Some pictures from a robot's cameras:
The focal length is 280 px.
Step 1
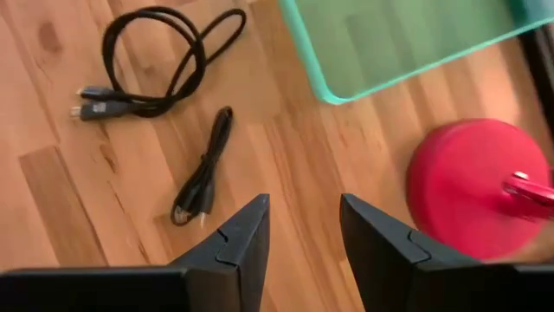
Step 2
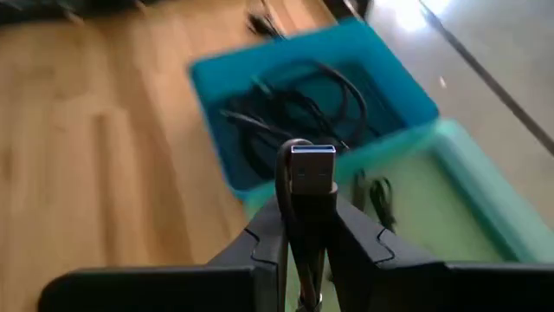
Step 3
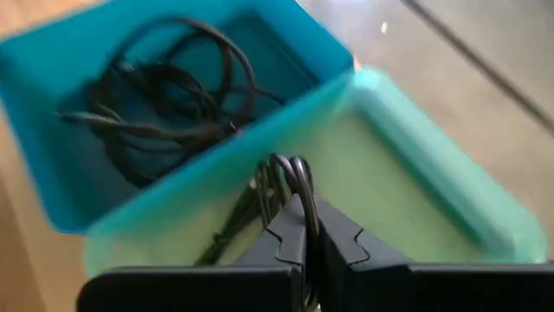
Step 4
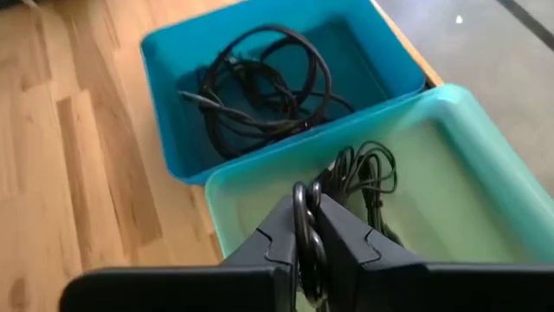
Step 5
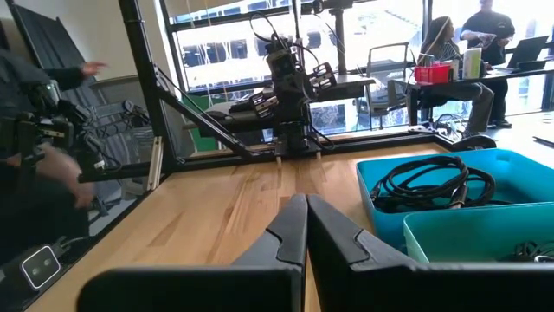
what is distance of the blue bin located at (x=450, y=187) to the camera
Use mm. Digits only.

383

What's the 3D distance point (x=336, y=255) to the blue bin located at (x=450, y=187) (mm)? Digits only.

385

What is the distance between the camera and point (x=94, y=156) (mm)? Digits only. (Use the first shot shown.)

282

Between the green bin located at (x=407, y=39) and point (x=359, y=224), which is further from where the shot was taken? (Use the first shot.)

green bin located at (x=407, y=39)

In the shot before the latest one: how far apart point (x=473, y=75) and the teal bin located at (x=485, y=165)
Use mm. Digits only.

1331

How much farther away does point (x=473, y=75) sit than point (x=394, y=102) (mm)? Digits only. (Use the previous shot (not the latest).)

1062

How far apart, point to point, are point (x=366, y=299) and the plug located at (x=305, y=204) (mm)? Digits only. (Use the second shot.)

31

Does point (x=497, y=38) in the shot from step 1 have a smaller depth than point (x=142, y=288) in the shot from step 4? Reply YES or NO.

NO

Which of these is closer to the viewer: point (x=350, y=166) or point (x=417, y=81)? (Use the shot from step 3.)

point (x=350, y=166)

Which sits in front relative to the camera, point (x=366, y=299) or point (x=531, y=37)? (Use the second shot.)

point (x=366, y=299)

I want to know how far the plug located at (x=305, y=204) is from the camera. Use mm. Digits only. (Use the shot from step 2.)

86

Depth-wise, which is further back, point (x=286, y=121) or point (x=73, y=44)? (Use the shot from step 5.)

point (x=73, y=44)

